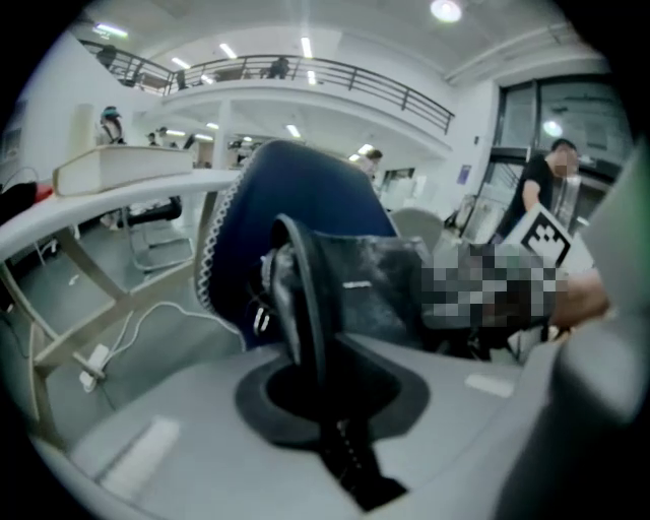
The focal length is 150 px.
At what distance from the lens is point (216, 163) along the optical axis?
8.268 ft

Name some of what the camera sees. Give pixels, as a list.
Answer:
- railed balcony (335, 76)

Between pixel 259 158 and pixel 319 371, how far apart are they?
10.24 inches

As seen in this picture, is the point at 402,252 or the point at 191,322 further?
the point at 191,322

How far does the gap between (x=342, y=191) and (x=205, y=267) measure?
0.26 m

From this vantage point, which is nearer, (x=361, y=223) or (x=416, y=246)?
(x=416, y=246)

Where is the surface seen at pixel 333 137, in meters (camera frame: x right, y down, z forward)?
(0.220, -3.678, 3.849)

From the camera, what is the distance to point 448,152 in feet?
8.66

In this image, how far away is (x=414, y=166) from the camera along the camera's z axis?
3881 millimetres

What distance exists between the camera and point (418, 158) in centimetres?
350.4

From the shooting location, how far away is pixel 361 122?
2.70 m

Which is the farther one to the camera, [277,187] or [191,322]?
[191,322]

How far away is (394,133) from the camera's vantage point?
273.4cm

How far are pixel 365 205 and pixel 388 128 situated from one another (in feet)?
12.51

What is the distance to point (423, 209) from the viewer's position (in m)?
0.58

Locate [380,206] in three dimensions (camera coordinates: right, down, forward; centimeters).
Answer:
(14.1, -14.1, 37.5)

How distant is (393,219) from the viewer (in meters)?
0.66

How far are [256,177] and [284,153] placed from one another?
65 mm
